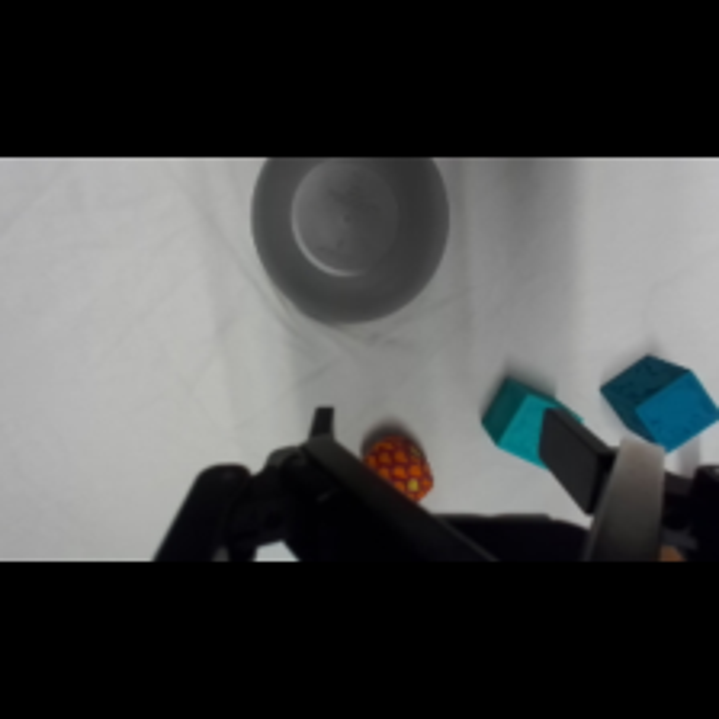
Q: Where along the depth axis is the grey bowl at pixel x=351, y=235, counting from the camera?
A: 28.6 cm
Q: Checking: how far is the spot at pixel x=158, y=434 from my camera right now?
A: 39.0 cm
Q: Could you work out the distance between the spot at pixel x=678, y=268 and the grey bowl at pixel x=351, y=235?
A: 29.8 cm
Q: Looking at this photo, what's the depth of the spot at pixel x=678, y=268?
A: 34.7 cm
